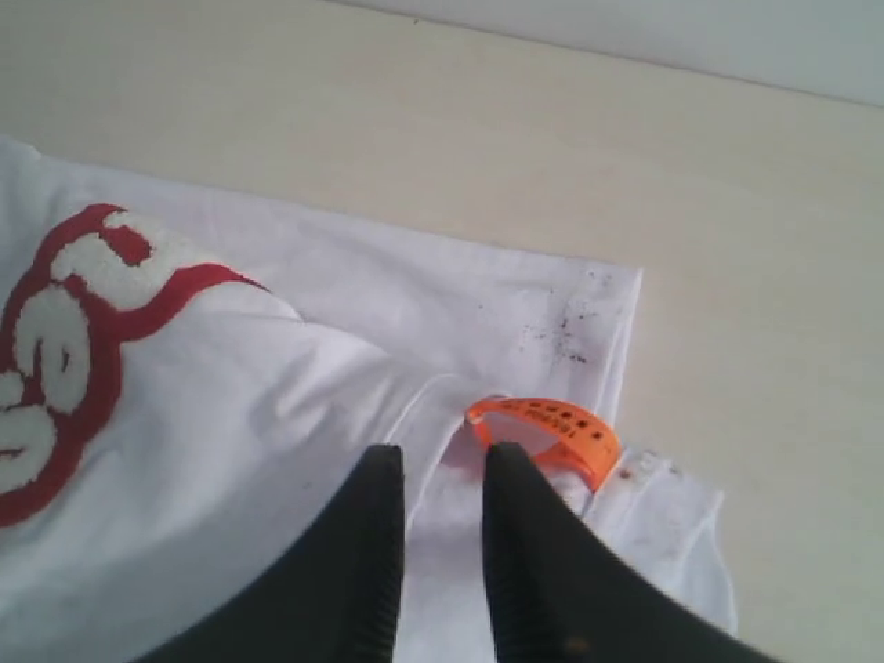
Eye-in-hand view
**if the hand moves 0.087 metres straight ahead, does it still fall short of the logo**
Yes

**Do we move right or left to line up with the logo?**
Left

